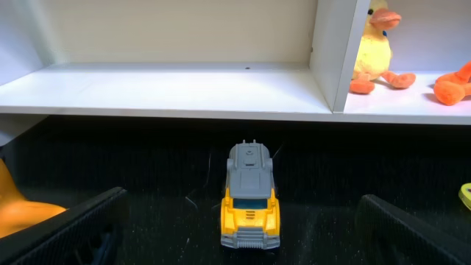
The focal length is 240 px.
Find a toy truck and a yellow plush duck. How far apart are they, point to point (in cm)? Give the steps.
Toy truck: at (249, 205), depth ≈ 22.4 cm
Yellow plush duck: at (375, 54), depth ≈ 33.2 cm
Gap across the image ≈ 25.8 cm
Depth gap = 33.2 − 22.4 = 10.8 cm
Straight-line distance = √(gap across the image² + depth gap²) = √(25.8² + 10.8²) = 28.0 cm
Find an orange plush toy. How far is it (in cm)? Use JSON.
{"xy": [452, 88], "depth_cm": 29.3}
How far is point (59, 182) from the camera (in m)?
0.335
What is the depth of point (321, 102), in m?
0.317
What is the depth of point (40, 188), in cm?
32.8
